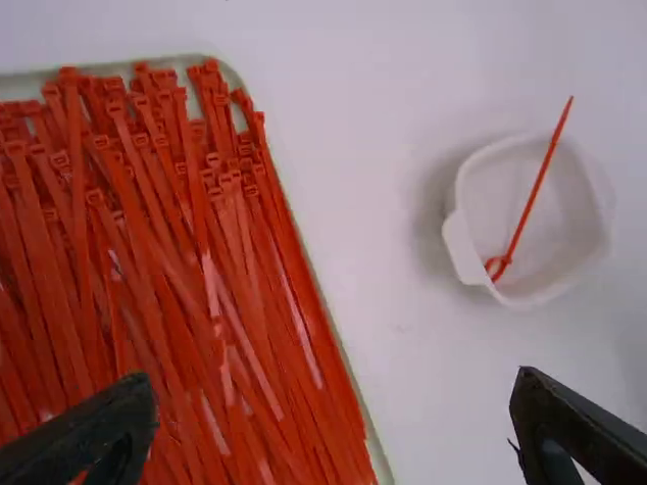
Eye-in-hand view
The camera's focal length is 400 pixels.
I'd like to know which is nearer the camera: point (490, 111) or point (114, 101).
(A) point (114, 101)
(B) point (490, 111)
A
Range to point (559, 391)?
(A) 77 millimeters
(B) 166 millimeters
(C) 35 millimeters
A
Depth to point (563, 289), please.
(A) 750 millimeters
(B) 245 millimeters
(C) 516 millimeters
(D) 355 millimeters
D
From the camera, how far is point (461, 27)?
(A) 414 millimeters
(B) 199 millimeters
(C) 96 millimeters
A
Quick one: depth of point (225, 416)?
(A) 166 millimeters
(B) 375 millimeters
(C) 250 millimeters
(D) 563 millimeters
C
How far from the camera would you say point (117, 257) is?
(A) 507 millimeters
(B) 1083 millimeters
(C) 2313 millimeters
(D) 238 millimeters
D
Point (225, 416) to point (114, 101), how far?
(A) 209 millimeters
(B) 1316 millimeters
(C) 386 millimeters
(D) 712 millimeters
A
